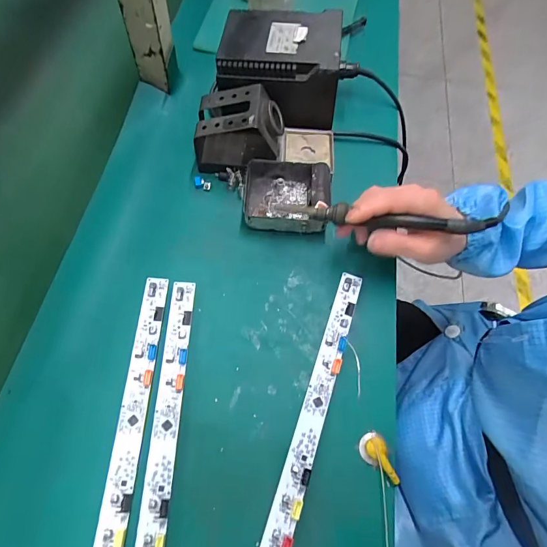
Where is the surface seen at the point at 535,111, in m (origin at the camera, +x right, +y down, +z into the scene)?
(1.001, -0.617, 1.435)

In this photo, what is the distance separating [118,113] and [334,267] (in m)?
0.333

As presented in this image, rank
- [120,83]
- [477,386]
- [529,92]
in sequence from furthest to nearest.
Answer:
1. [529,92]
2. [120,83]
3. [477,386]

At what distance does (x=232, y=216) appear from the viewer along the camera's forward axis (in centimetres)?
41.5

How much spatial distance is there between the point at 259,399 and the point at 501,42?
1465 mm

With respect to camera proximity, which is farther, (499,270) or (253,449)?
(499,270)

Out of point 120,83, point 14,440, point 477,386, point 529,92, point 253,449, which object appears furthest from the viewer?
point 529,92

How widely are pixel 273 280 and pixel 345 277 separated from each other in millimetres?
74

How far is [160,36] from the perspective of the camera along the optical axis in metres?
0.427

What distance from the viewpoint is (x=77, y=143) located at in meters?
0.450

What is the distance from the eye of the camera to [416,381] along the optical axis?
49.0 cm

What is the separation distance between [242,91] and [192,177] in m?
0.111

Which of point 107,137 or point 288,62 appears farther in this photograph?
point 107,137

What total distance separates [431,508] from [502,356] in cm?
19.5

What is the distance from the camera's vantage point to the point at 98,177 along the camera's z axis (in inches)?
18.40

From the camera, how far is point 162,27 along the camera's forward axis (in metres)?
0.425

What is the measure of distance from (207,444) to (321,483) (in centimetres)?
11.1

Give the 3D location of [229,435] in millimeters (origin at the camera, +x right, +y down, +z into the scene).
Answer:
(-38, 140, 316)

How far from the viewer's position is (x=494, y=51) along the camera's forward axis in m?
1.250

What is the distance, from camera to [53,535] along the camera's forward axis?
33.0cm

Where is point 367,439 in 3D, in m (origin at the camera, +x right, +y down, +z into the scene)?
(0.082, 0.145, 0.321)

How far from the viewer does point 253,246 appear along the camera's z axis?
0.405 m

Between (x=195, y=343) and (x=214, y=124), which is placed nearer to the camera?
(x=195, y=343)
